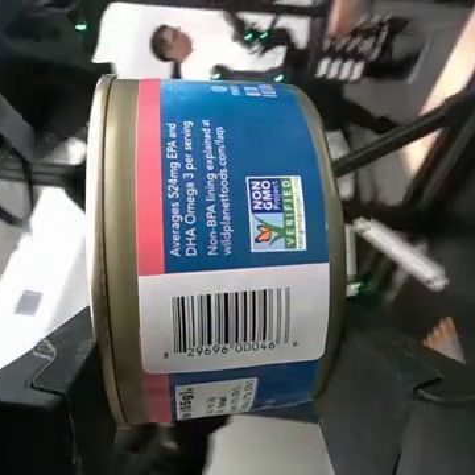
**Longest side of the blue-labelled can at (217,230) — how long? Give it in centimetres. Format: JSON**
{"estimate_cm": 7.0}

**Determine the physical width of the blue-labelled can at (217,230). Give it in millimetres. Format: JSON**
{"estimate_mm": 47}

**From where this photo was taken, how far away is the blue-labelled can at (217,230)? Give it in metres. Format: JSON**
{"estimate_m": 0.076}

